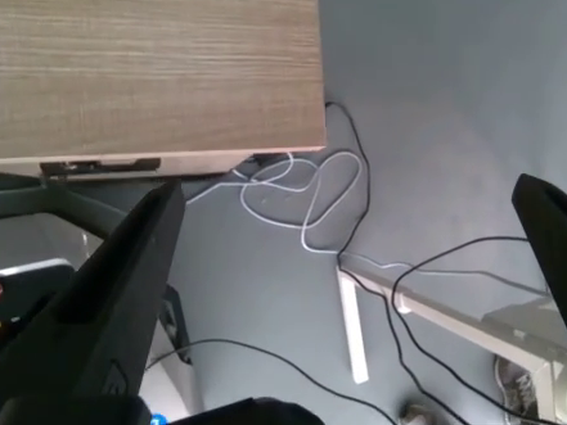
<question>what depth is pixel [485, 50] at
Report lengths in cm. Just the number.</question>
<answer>125.9</answer>
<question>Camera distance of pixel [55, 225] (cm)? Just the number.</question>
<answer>94.7</answer>
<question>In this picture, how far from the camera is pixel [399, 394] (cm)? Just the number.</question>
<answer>124.2</answer>
